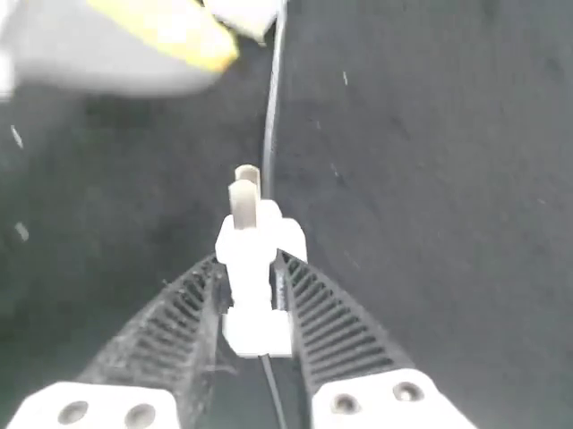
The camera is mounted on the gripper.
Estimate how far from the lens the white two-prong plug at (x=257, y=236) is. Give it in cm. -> 11.9 cm
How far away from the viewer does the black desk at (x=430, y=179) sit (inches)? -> 8.1 in
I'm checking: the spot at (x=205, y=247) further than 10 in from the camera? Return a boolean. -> false
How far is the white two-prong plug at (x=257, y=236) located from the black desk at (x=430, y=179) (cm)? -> 12.1 cm
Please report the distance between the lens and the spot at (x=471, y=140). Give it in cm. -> 21.5 cm
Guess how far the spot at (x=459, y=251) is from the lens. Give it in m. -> 0.205 m
